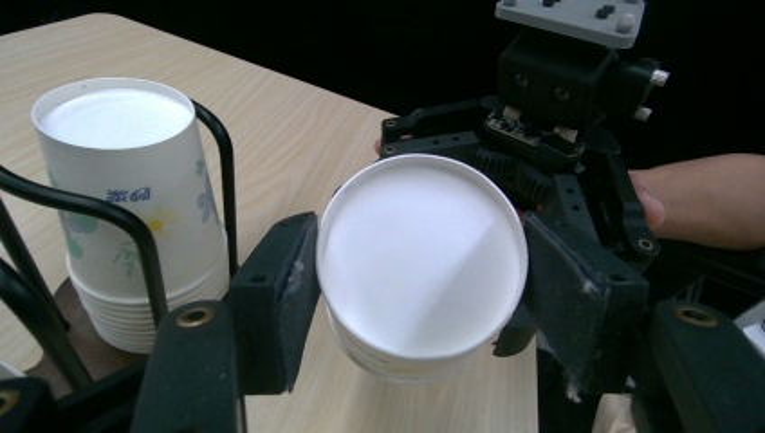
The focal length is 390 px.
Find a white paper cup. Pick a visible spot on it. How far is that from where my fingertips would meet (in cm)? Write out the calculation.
Where the fingertips would meet: pixel (416, 242), depth ≈ 11.4 cm
White paper cup: pixel (423, 257), depth ≈ 9.2 cm
Ahead = object depth - fingertip depth = 9.2 - 11.4 = -2.2 cm
Right of the fingertips ≈ 0.0 cm
Down from the fingertips ≈ 0.2 cm
Total distance = √(ahead² + right² + down²) = √((-2.2)² + 0.0² + 0.2²) = 2.2 cm
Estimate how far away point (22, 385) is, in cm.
5.5
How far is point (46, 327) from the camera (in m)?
0.116
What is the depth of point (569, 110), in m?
0.168
